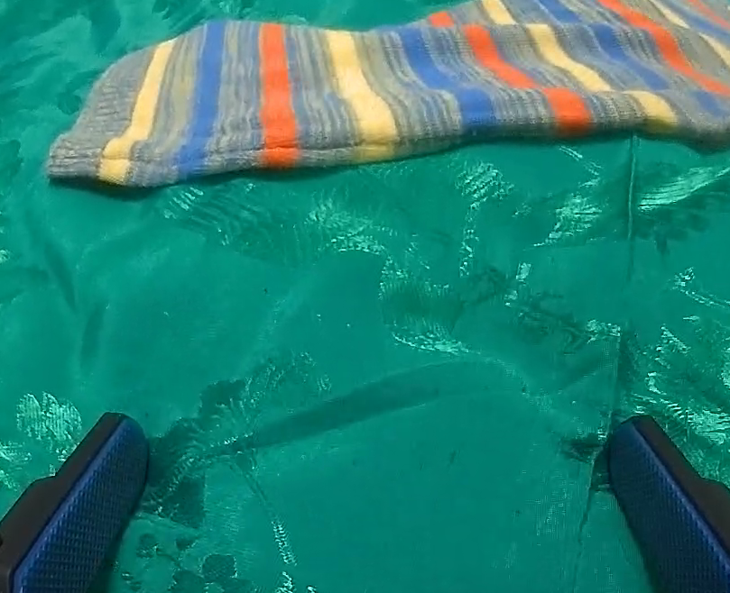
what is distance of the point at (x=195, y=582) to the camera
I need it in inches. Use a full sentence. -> The point at (x=195, y=582) lies at roughly 3.3 inches from the camera.
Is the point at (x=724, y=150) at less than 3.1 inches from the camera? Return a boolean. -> False
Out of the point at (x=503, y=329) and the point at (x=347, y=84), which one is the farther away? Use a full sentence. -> Comparing how far the point at (x=503, y=329) and the point at (x=347, y=84) are from the camera, the farther is the point at (x=347, y=84).
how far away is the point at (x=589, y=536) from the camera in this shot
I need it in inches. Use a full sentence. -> The z-distance from the camera to the point at (x=589, y=536) is 3.3 inches.
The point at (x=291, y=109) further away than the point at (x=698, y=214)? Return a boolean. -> True
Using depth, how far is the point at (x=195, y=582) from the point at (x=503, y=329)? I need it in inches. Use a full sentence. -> From the point at (x=195, y=582) to the point at (x=503, y=329) it is 3.1 inches.
